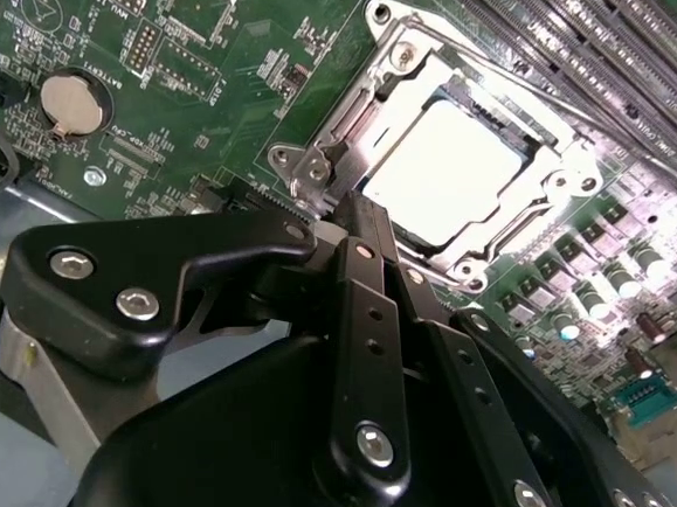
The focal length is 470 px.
Input: Between the cpu located at <442, 169> and the coin battery located at <73, 103>, how far is it? A rough figure will do. Say it as you would aloud.
Output: twelve centimetres
Input: Between pixel <14, 213> and the motherboard socket located at <388, 61>, how far is it? A rough figure will do. Say it as you would aloud.
Output: fourteen centimetres
Input: Between pixel <469, 11> and pixel <221, 78>, how far is it? A rough figure will do. Say it as you would aloud.
Output: eight centimetres
Input: Between pixel <580, 443> and pixel <337, 97>, how far is it? A rough figure will do. Say it as you would aloud.
Output: twelve centimetres
Input: Between pixel <520, 301> and pixel <356, 112>, how far is it? A rough figure will do. Say it as you would aloud.
Output: ten centimetres
Input: nearer the camera? the cpu located at <442, 169> or pixel <469, 11>
Output: pixel <469, 11>
Input: What's the depth to the motherboard socket located at <388, 61>? A rough figure will do. Say it as you would aloud.
Output: fourteen centimetres
Input: Between pixel <580, 443> and pixel <520, 301>, which is nearer the lens?
Output: pixel <580, 443>
